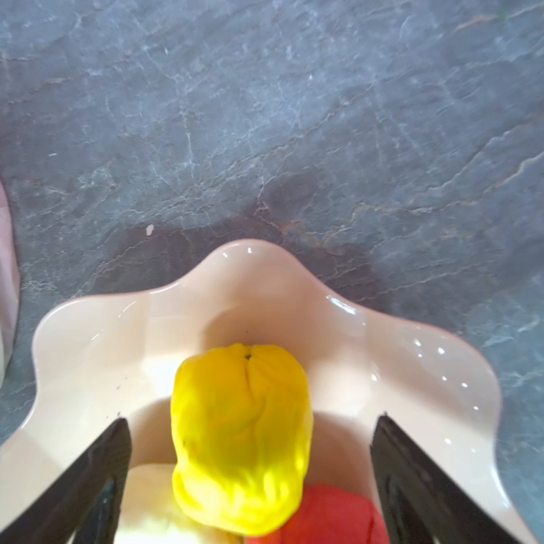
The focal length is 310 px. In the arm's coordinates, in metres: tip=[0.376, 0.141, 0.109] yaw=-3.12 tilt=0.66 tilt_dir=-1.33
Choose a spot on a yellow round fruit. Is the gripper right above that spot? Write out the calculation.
Yellow round fruit: pixel (241, 412)
Where the gripper would land: (252, 419)
Offset right in the picture ≈ -0.004 m
Offset up in the picture ≈ 0.002 m
Picture right, in the arm's axes = (cos(yaw), sin(yaw)) = (cos(-3.12), sin(-3.12)) = (-1.000, -0.022)
Picture up, in the arm's axes = (-sin(yaw), cos(yaw)) = (0.022, -1.000)
Move = offset right * picture right + offset up * picture up = -0.004 * (-1.000, -0.022) + 0.002 * (0.022, -1.000) = (0.004, -0.002) m
Target = tip + move = (0.376, 0.141) + (0.004, -0.002) = (0.380, 0.139) m
Distance to move = sqrt(0.004^2 + (-0.002)^2) = 0.004 m
Lined up (within 0.02 m)? 0.004 < 0.02, so yes
